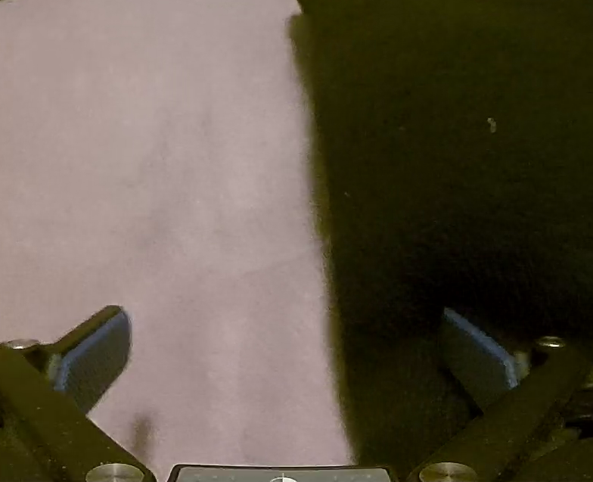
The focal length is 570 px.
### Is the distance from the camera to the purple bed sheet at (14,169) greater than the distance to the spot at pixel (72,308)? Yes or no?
yes

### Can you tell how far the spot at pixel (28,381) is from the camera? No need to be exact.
8 centimetres

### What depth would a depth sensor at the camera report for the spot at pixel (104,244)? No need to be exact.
24 centimetres

